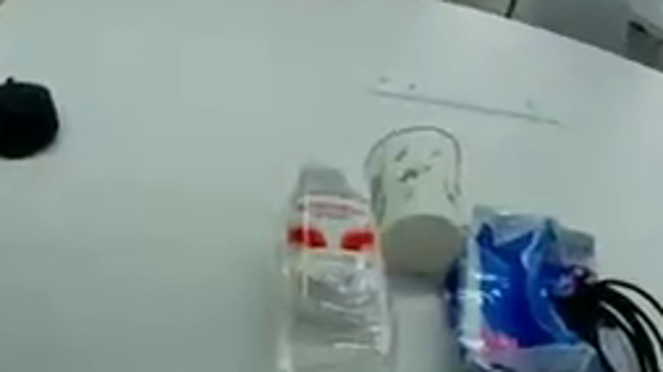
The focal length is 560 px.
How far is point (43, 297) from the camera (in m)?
0.272
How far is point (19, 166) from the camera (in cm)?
35.0
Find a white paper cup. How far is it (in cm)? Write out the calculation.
Position in the image: (412, 171)
Opposite edges: (411, 129), (417, 273)
Size in pixels = sqrt((417 - 411)^2 + (273 - 129)^2) = 144 px
True size: about 9.8 cm
Distance from the camera = focal length * true size / size in pixels = 560 * 9.8 / 144 = 38.1 cm
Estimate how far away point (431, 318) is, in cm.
33.4
